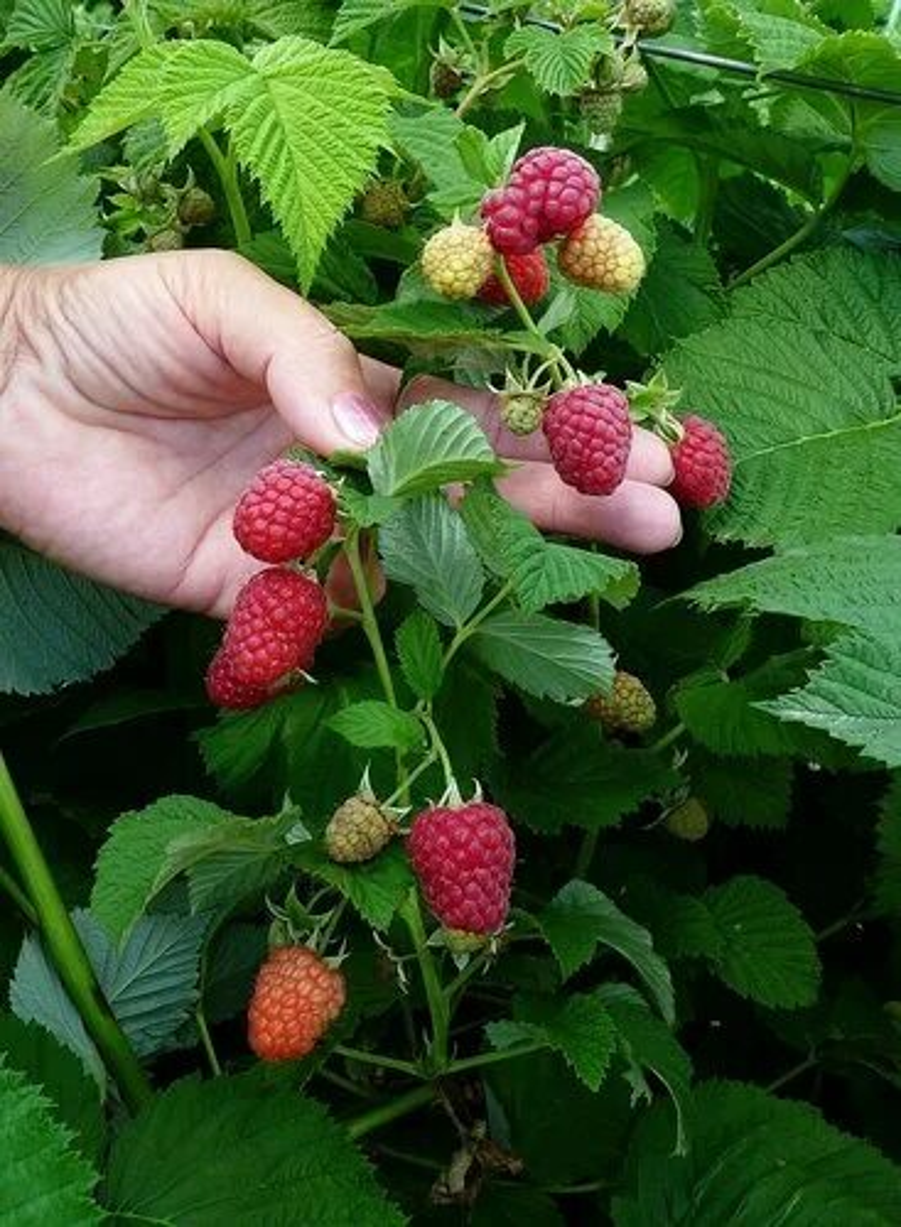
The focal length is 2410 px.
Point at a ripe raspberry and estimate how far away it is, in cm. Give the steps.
Position in the image: (465, 865)
Edge pixels: (452, 808), (482, 933)
Apparent size = sqrt((482 - 452)**2 + (933 - 808)**2) = 129 px
True size ~ 2.6 cm
Depth = focal length * true size / apparent size = 2410 * 2.6 / 129 = 48.6 cm
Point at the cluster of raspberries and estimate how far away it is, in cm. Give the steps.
Position in the image: (276, 590)
Edge pixels: (249, 707), (300, 465)
Apparent size = sqrt((300 - 249)**2 + (707 - 465)**2) = 247 px
True size ~ 5.1 cm
Depth = focal length * true size / apparent size = 2410 * 5.1 / 247 = 49.8 cm
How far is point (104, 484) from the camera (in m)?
0.63
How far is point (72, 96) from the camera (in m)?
0.69
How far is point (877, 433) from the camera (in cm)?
58.7
